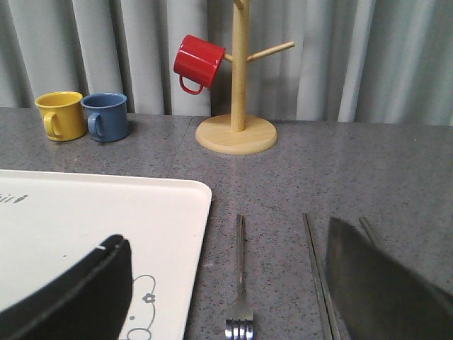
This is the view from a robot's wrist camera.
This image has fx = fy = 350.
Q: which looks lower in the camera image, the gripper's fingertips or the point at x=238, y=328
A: The point at x=238, y=328
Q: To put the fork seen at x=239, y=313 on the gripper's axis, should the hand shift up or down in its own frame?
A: down
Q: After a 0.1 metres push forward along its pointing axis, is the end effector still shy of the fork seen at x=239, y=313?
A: Yep
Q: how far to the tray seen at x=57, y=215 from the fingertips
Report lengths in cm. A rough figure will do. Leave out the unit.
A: 38
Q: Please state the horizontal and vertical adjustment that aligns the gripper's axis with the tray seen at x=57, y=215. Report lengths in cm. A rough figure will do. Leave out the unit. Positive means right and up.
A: (-21, -14)
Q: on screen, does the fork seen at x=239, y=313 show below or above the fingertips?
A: Below
